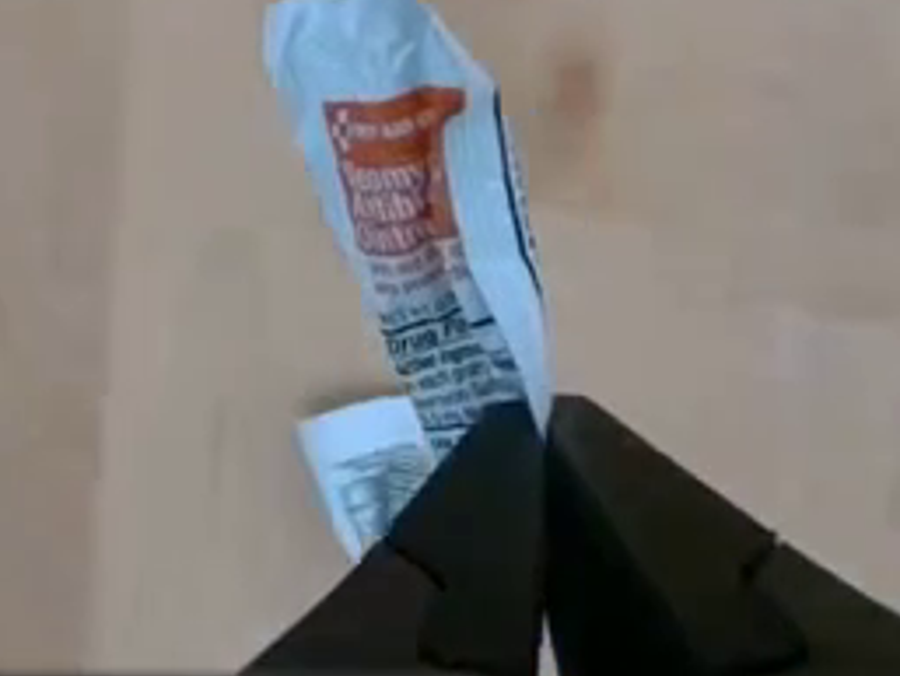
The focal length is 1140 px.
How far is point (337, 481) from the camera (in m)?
0.197
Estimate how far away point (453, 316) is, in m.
0.105
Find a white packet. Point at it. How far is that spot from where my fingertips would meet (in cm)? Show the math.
Where the fingertips would meet: pixel (530, 440), depth ≈ 10.9 cm
White packet: pixel (383, 85), depth ≈ 10.1 cm
Ahead = object depth - fingertip depth = 10.1 - 10.9 = -0.8 cm
Right of the fingertips ≈ -1.4 cm
Down from the fingertips ≈ -3.3 cm
Total distance = √(ahead² + right² + down²) = √((-0.8)² + (-1.4)² + (-3.3)²) = 3.7 cm
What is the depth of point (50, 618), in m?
0.207
